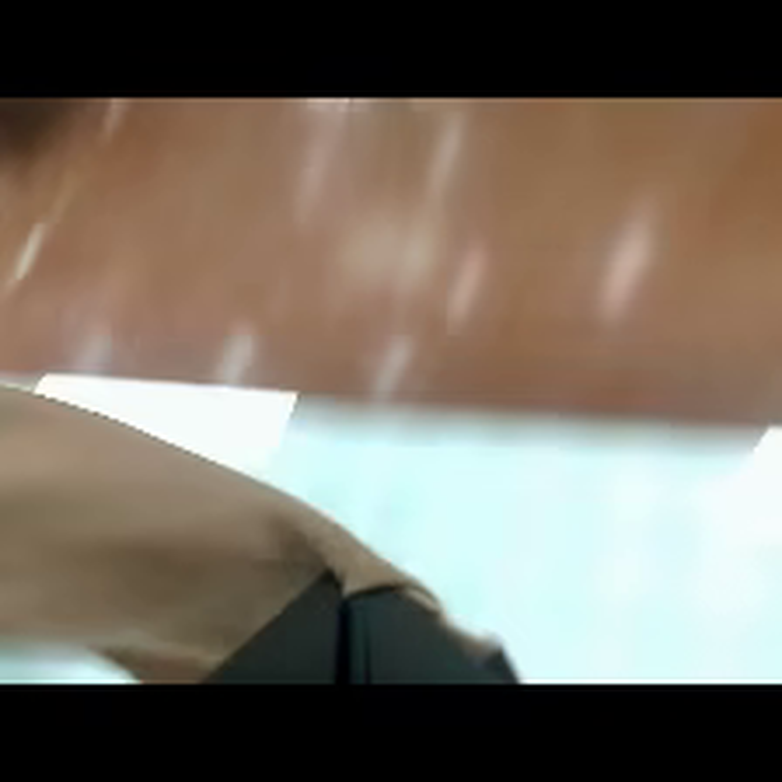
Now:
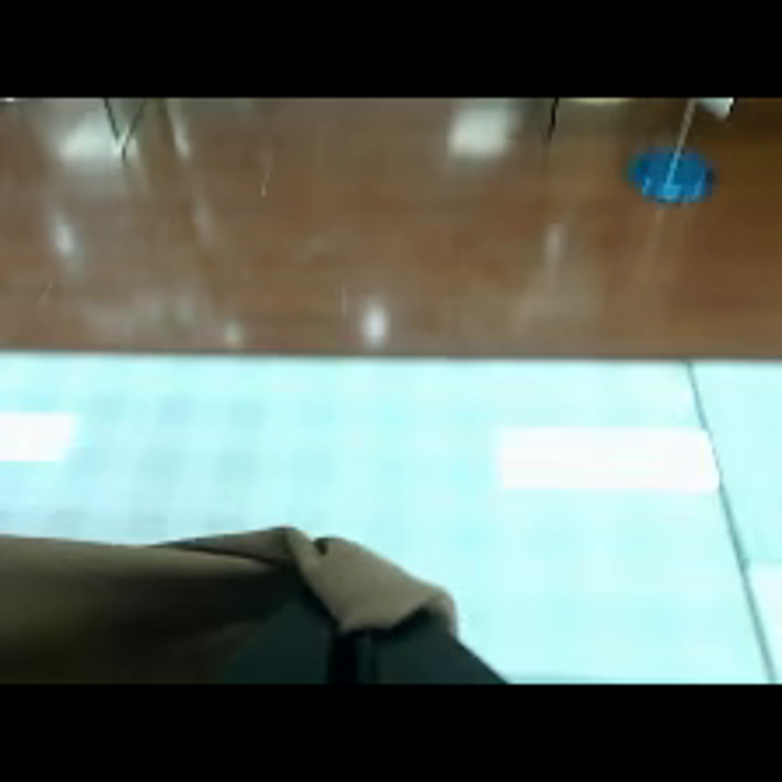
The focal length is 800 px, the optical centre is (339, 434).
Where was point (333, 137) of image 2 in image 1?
[549, 151]
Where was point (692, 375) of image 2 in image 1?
out of view
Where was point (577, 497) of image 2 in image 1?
out of view
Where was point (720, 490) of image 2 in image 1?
out of view
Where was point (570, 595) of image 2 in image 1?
out of view
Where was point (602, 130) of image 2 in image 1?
out of view
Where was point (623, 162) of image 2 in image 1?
out of view
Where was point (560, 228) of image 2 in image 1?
out of view
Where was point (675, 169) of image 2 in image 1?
out of view
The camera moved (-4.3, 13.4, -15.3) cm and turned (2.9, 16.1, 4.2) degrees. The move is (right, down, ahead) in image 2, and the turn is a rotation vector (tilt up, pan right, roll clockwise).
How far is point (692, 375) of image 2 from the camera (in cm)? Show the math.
In image 1: out of view, so can't triangulate
Depth ≈ 86.8 cm
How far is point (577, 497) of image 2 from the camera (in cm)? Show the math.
In image 1: out of view, so can't triangulate
Depth ≈ 77.7 cm
